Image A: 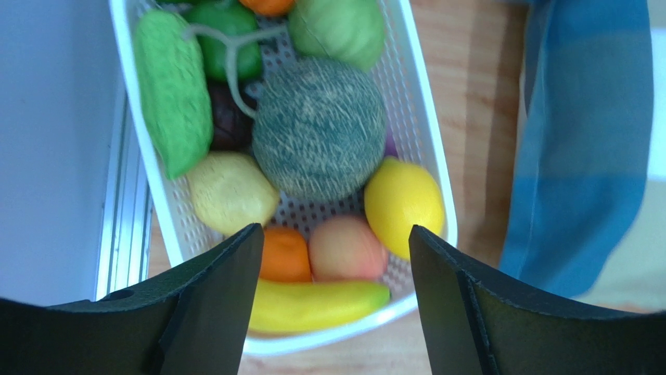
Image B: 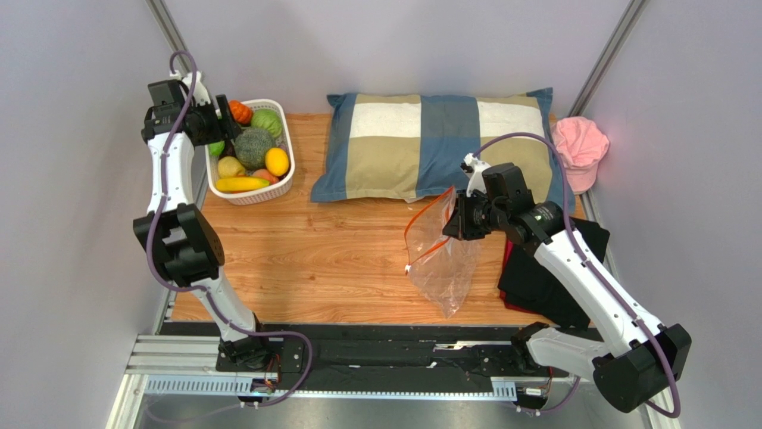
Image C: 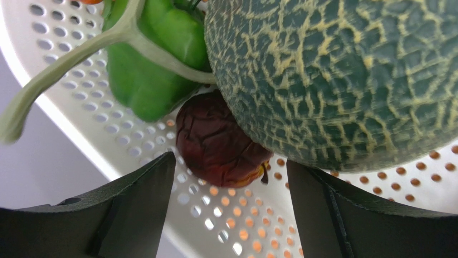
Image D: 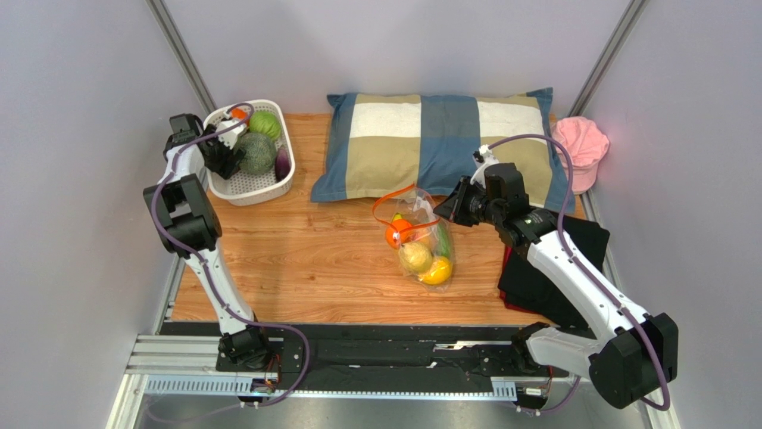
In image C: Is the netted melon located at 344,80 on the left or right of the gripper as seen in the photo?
right
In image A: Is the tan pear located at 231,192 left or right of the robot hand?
left
